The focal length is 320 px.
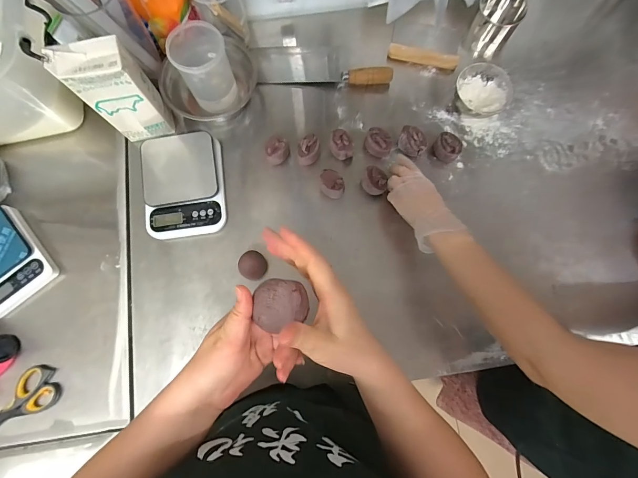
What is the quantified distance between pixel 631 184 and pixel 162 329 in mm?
937

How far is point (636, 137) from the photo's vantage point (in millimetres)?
637

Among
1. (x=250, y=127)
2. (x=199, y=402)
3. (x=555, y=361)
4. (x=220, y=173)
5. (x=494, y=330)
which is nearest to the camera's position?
(x=199, y=402)

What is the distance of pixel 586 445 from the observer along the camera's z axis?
443 millimetres

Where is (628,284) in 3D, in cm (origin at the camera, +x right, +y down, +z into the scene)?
(57.5, 8.4, 58.6)

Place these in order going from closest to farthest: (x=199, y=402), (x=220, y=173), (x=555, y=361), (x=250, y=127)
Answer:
(x=199, y=402) → (x=555, y=361) → (x=220, y=173) → (x=250, y=127)

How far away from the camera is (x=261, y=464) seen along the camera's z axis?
26.4 cm

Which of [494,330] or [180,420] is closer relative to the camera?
[180,420]

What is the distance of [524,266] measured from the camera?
23.29 inches

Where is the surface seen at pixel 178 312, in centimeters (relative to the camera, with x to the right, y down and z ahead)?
(-26.1, 13.6, 58.6)

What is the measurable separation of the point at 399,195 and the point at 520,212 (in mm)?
262

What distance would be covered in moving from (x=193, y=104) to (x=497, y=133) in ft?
2.09

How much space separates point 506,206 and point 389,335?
34.2 cm

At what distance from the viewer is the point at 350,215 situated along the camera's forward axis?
0.62 meters

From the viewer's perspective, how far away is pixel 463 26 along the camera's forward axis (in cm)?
69.7

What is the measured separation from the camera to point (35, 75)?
54.3 centimetres

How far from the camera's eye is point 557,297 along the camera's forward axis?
1.945 ft

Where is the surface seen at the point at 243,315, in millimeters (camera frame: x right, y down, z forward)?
(-67, 68, 277)

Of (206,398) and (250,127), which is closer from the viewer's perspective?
(206,398)

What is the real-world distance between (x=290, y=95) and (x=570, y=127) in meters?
0.65

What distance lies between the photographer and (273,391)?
485mm

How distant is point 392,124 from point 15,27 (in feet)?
2.13

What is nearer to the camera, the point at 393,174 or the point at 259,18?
the point at 393,174
